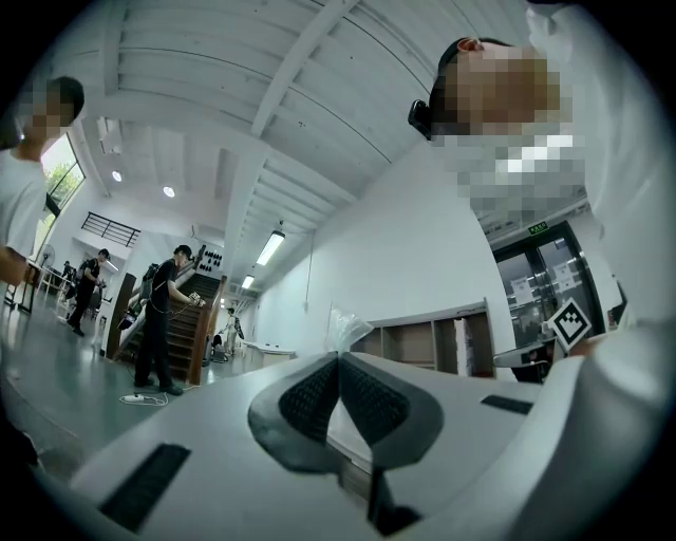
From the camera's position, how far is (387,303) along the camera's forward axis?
108.8cm

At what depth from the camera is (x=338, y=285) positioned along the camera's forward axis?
5.339ft

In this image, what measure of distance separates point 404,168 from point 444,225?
812mm

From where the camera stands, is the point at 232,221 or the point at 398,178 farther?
the point at 232,221

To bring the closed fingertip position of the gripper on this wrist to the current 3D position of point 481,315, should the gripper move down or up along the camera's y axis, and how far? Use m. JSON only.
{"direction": "down", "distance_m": 0.150}

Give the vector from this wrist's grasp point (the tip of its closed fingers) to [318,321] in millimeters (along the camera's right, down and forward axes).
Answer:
(-223, 513, 1638)

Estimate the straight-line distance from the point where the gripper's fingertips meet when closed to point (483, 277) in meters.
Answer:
0.890

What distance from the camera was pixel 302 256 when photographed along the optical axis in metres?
2.678

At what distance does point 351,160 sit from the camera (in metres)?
1.490

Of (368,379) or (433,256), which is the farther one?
(433,256)

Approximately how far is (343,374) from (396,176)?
1687 millimetres

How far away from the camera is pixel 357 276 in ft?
4.695

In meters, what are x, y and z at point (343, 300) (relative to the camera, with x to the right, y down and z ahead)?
(0.060, 0.274, 1.490)

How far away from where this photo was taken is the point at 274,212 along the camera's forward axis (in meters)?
2.263

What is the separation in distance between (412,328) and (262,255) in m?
2.580

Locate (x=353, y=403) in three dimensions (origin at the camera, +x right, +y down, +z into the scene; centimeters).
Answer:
(1.0, 8.6, 8.7)

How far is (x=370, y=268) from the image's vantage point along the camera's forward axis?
132.5 cm

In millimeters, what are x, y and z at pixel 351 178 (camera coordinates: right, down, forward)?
(159, -1094, 1693)

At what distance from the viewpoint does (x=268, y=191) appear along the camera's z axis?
6.225 feet

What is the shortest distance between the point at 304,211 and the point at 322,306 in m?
1.414

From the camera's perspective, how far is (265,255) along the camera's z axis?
265.3 cm

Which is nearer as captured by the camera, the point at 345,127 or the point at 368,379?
the point at 368,379

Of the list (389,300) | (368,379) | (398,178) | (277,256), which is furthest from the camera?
(277,256)

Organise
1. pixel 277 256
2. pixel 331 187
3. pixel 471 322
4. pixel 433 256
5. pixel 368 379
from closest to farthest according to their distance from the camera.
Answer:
1. pixel 368 379
2. pixel 471 322
3. pixel 433 256
4. pixel 331 187
5. pixel 277 256

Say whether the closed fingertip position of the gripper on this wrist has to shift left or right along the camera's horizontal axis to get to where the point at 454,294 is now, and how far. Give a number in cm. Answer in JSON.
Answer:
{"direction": "right", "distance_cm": 61.6}

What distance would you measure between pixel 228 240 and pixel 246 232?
0.366m

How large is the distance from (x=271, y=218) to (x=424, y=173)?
2162mm
